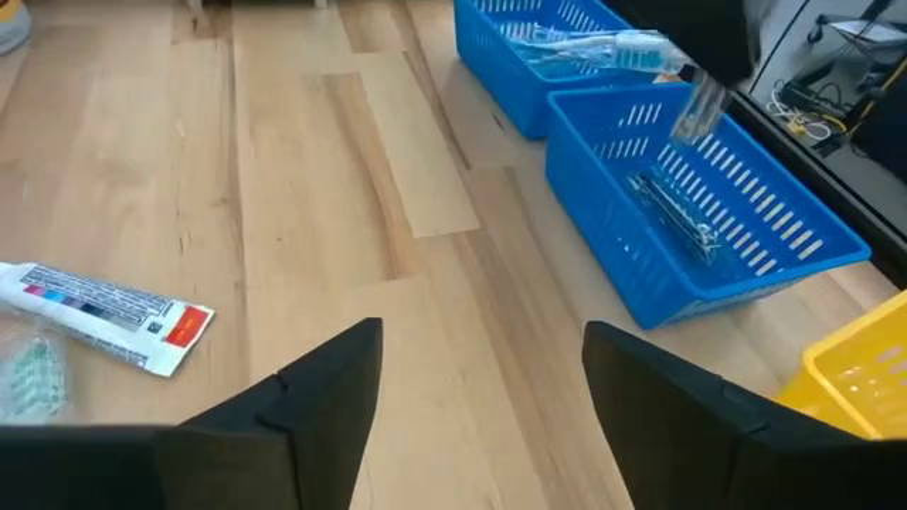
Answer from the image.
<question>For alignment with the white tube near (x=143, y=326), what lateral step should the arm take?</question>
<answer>Left: 14.8 cm.</answer>
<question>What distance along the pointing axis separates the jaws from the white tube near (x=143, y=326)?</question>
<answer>8.7 cm.</answer>
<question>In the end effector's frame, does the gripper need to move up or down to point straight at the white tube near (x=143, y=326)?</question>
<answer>Down.</answer>
